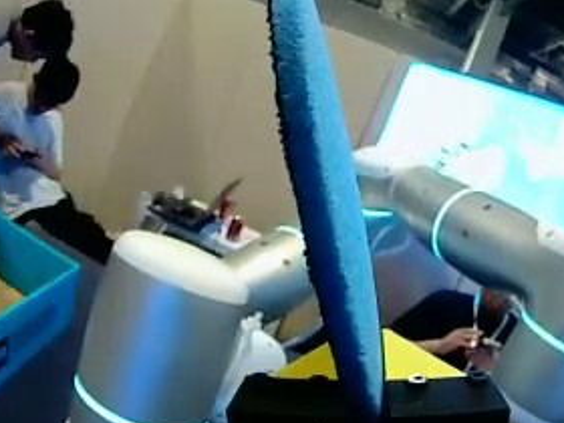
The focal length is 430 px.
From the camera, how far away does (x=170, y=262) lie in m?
0.241

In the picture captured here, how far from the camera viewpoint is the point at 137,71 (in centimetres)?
253.9

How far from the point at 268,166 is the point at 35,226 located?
1515mm

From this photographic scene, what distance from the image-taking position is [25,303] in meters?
0.569

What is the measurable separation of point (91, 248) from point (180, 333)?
179.6 centimetres

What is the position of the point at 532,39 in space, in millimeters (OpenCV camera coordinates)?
(4191, -2930, 5907)

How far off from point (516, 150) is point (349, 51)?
113.3cm

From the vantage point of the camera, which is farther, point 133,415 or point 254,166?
point 254,166

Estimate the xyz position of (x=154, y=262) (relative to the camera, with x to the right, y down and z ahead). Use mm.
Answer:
(-75, 30, 239)

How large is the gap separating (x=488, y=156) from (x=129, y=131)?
2120 mm

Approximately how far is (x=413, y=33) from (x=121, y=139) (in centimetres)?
594.6

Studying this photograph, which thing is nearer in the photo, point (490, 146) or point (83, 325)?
point (83, 325)

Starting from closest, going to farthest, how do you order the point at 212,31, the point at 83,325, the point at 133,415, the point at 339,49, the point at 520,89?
the point at 133,415 < the point at 83,325 < the point at 520,89 < the point at 339,49 < the point at 212,31

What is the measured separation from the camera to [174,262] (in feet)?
0.794

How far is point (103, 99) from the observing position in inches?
97.59

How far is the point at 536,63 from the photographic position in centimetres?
634.0

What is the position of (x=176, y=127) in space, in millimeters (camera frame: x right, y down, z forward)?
(-664, -495, 2544)

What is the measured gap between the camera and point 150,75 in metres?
2.554

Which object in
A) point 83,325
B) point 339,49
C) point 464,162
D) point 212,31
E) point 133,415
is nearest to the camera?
point 133,415

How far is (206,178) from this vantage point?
251.6cm

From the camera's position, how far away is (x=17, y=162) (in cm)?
161.4

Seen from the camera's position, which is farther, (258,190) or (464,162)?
(258,190)

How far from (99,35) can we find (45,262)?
2.019 m
